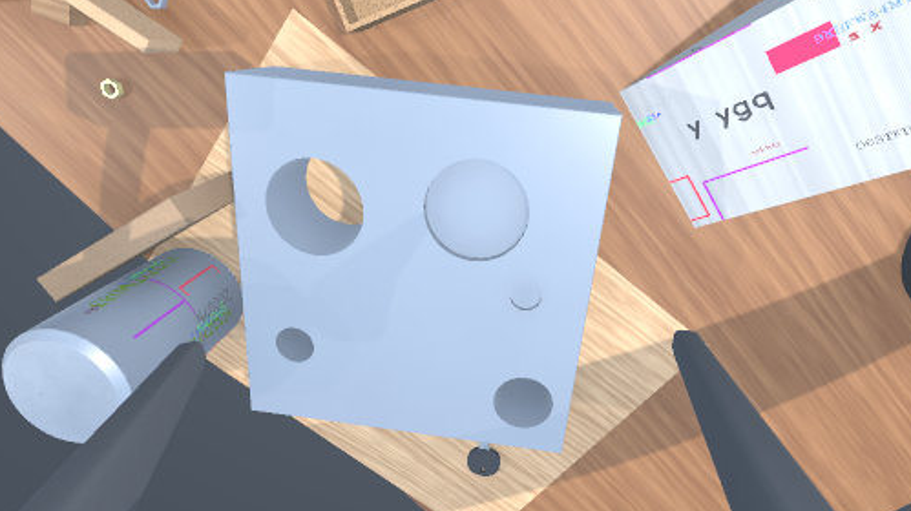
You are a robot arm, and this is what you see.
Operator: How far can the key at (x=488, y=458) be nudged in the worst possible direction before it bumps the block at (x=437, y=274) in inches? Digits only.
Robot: 0.7
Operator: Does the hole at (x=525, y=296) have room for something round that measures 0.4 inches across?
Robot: yes
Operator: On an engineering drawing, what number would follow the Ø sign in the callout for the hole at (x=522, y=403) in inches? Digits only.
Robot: 1.4
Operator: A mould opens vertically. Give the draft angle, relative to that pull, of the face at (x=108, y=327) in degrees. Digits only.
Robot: 0
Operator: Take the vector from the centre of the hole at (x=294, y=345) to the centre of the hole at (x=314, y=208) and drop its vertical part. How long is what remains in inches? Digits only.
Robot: 3.3
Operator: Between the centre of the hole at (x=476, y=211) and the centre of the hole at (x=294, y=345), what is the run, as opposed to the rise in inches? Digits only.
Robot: 5.3
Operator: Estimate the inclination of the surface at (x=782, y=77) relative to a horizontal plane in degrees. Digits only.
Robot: 34
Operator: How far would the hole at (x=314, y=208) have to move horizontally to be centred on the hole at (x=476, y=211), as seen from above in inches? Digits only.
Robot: 3.3
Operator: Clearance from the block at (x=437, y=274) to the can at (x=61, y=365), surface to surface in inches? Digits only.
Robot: 1.1
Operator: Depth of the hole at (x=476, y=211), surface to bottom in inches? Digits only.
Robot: 0.2
